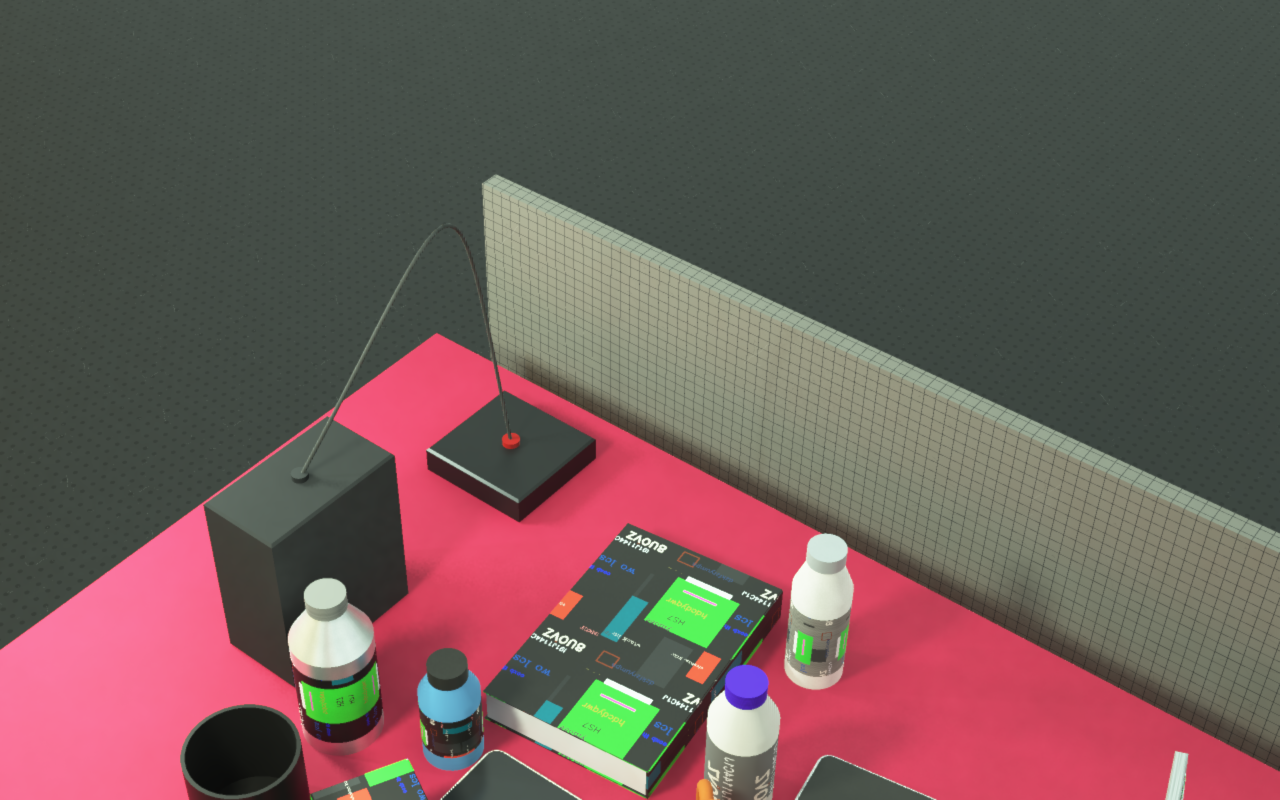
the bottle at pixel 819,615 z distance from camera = 4 feet
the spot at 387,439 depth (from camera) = 5 feet
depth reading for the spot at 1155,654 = 5 feet
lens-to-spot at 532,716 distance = 4 feet
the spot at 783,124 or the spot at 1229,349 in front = the spot at 1229,349
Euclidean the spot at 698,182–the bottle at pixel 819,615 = 6 feet
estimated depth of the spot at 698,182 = 11 feet
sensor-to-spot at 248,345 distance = 9 feet
